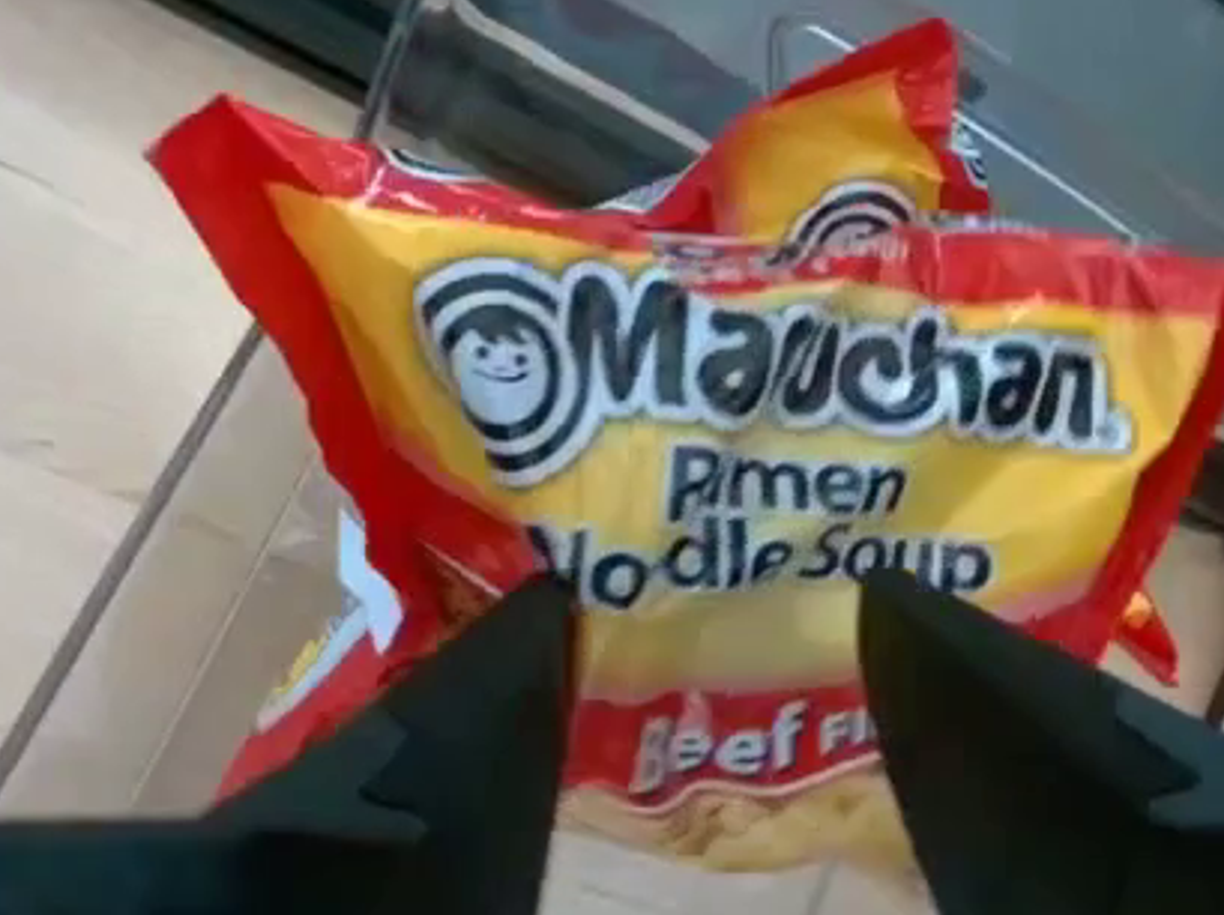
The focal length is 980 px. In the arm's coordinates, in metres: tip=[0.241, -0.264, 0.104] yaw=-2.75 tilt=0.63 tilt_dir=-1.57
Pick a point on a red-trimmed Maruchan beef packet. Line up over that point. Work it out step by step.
Red-trimmed Maruchan beef packet: pixel (716, 461)
Spot straight below the gripper: (717, 627)
Error right in the image ≈ -0.003 m
Error up in the image ≈ 0.017 m
Image right, in the arm's axes = (cos(yaw), sin(yaw)) = (cos(-2.75), sin(-2.75)) = (-0.924, -0.382)
Image up, in the arm's axes = (-sin(yaw), cos(yaw)) = (0.382, -0.924)
Move = error right * image right + error up * image up = -0.003 * (-0.924, -0.382) + 0.017 * (0.382, -0.924) = (0.009, -0.015) m
Goal = tip + move = (0.241, -0.264) + (0.009, -0.015) = (0.250, -0.279) m
Length of the move = sqrt(0.009^2 + (-0.015)^2) = 0.017 m
Lined up to begin with (within 0.02 m)? 0.017 < 0.02, so yes
